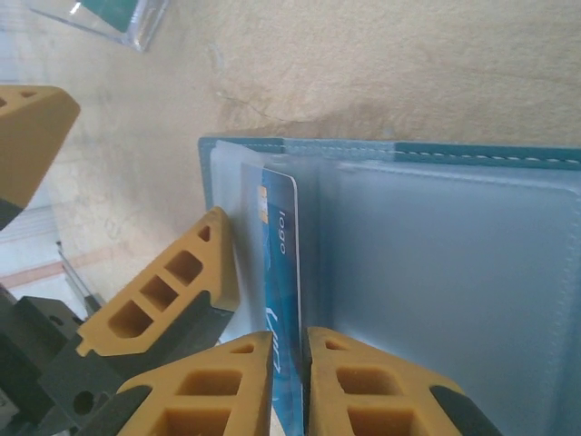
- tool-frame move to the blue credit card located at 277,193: 4 millimeters to the left / 32 millimeters up / 25 millimeters forward
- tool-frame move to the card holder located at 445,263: 36 millimeters to the right / 25 millimeters up / 2 millimeters forward
